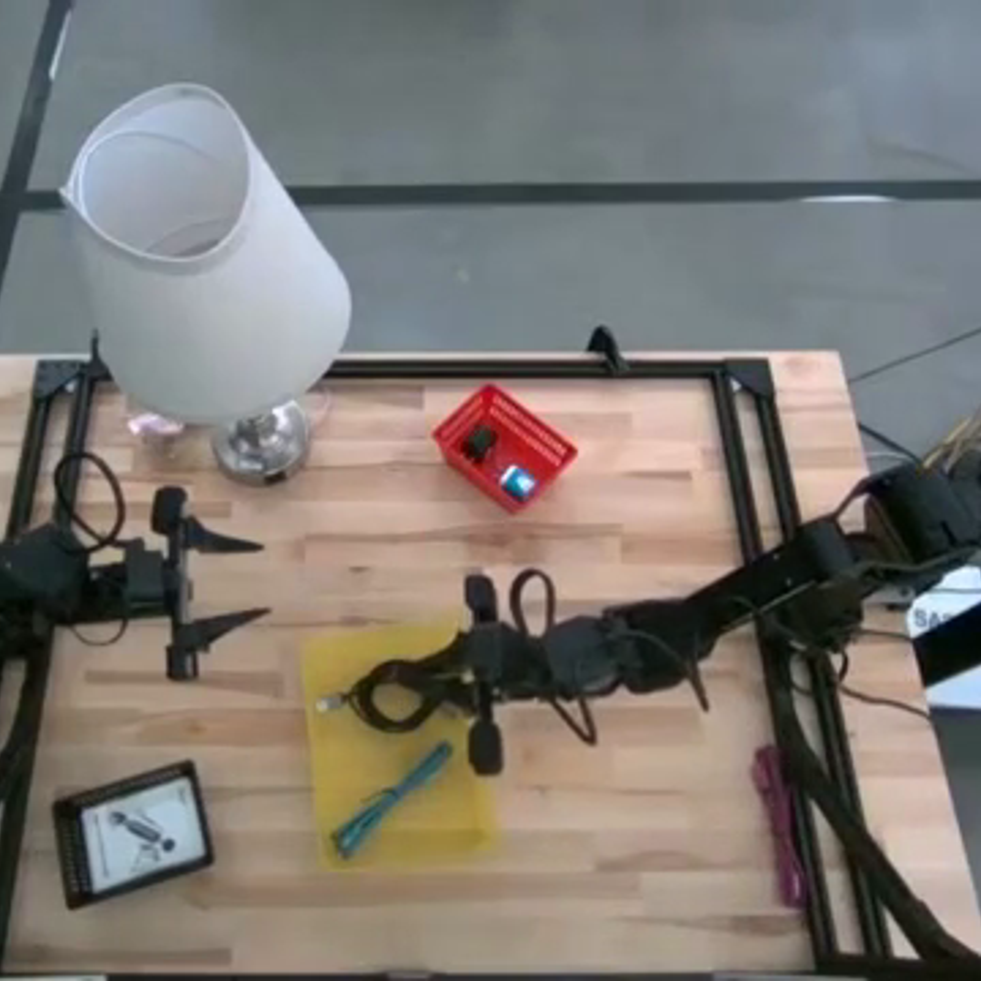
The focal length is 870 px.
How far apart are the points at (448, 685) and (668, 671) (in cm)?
20.3
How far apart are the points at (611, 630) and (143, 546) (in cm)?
41.5
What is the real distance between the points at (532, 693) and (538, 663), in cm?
3.0
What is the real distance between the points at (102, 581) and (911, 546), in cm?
69.3
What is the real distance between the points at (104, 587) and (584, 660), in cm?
44.2
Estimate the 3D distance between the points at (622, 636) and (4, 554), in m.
0.536
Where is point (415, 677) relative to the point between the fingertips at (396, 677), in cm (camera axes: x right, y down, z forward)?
1.8, -0.3, -1.4
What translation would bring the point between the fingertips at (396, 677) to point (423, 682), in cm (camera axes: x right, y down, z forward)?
2.6, 0.1, -2.0
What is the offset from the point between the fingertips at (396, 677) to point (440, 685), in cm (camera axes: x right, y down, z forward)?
4.1, 0.2, -2.8
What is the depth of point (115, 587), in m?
0.815
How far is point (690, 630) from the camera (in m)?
0.769
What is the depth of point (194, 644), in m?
0.803
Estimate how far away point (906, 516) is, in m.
0.677
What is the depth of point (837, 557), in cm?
67.4
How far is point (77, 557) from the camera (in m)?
0.766
